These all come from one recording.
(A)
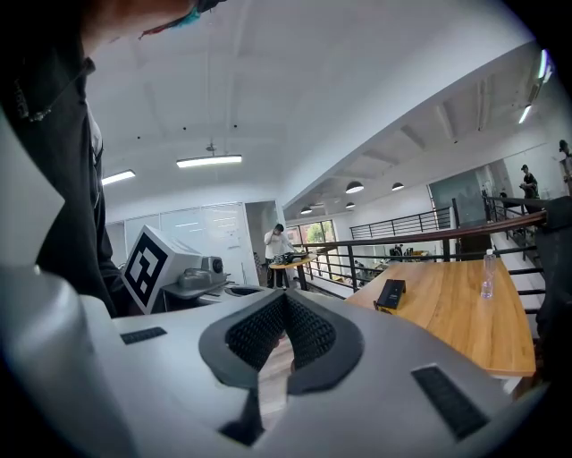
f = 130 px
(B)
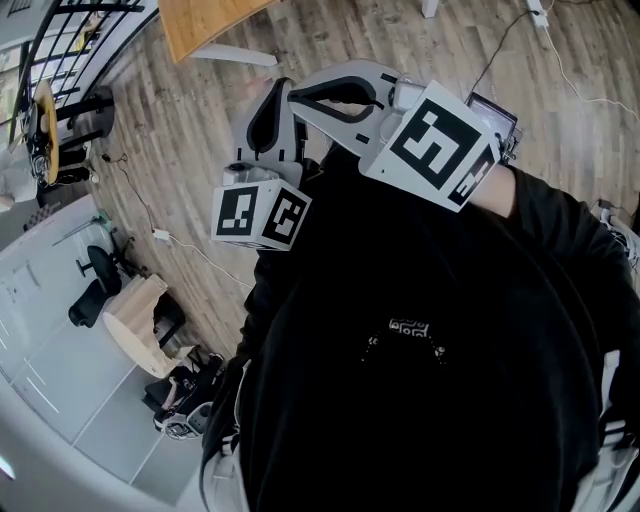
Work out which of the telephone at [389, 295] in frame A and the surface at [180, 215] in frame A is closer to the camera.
the telephone at [389, 295] in frame A
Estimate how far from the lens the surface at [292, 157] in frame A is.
3.02 metres
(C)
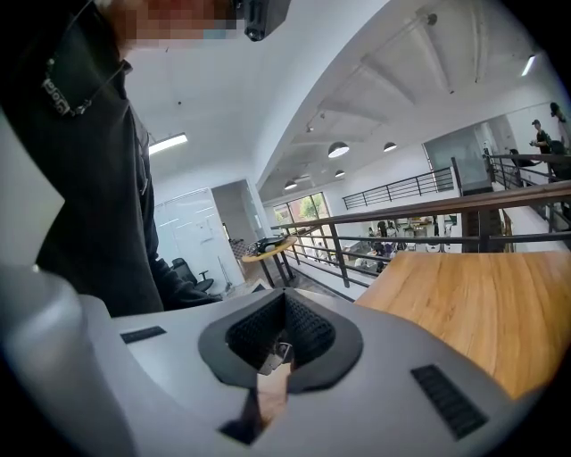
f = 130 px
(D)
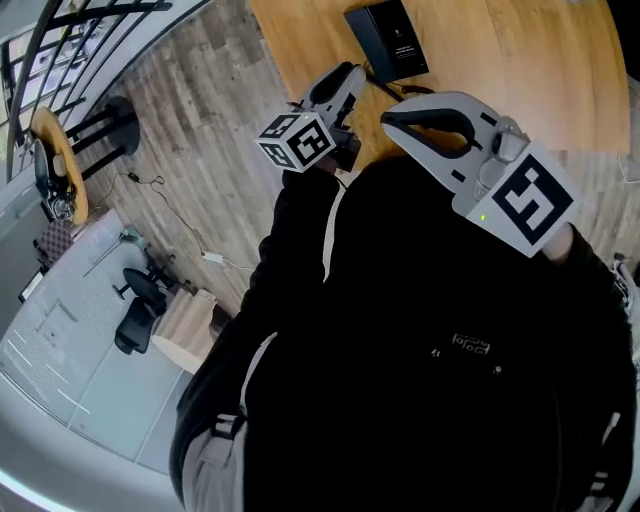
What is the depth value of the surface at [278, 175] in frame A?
3.96 metres
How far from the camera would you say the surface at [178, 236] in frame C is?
2.48 metres
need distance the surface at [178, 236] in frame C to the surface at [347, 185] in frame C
7.87 metres
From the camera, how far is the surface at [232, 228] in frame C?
4.77 metres
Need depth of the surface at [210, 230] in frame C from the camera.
2.76 metres
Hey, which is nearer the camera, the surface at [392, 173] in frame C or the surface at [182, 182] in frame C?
the surface at [182, 182] in frame C
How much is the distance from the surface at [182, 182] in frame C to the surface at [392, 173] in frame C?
7.47 metres
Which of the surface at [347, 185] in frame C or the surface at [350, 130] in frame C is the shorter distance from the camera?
the surface at [350, 130] in frame C
